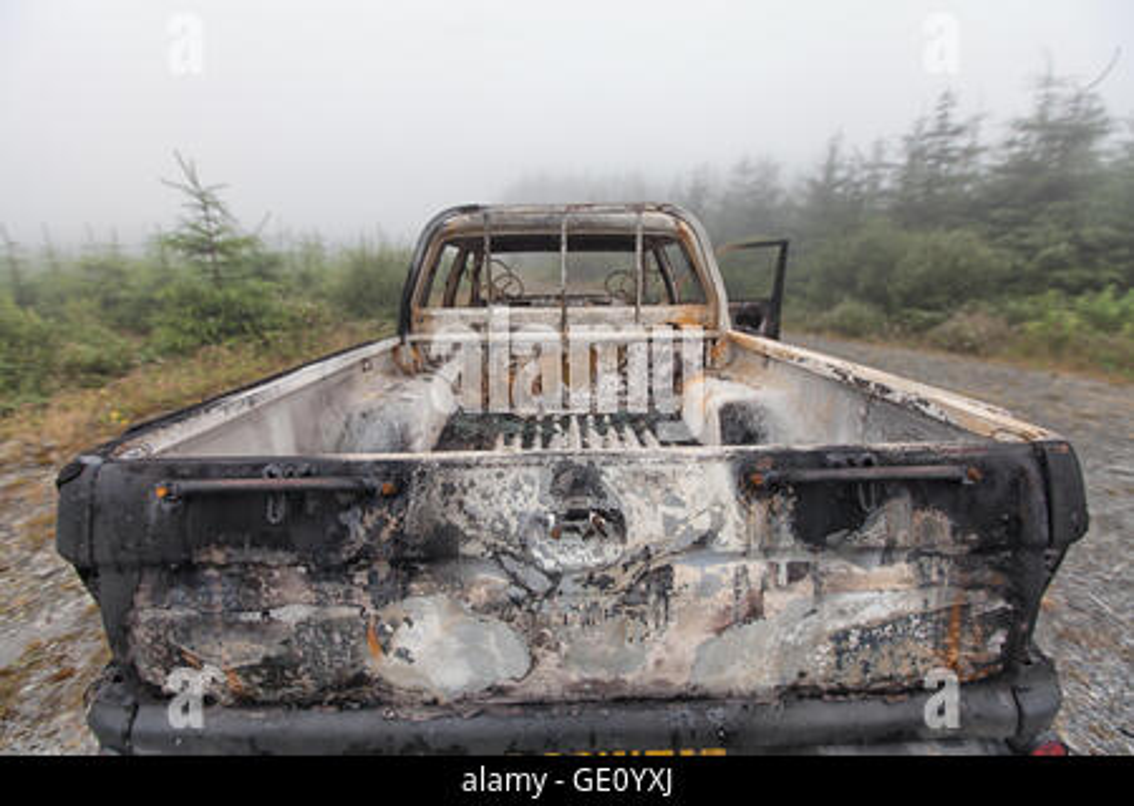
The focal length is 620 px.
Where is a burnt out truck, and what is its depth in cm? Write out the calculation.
Location: (573, 530)
Endpoints: (59, 537), (1079, 515)
Size in pixels = √((1079 - 59)² + (537 - 515)²) = 1020 px
Actual size ≈ 166.5 cm
Depth = focal length · actual size / size in pixels = 620 · 166.5 / 1020 = 101.2 cm
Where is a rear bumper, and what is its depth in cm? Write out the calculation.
Location: (580, 721)
Endpoints: (97, 729), (1057, 706)
Size in pixels = √((1057 - 97)² + (729 - 706)²) = 960 px
Actual size ≈ 155.6 cm
Depth = focal length · actual size / size in pixels = 620 · 155.6 / 960 = 100.5 cm
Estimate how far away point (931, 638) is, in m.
1.03
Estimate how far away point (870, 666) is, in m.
1.03
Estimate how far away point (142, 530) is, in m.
0.96
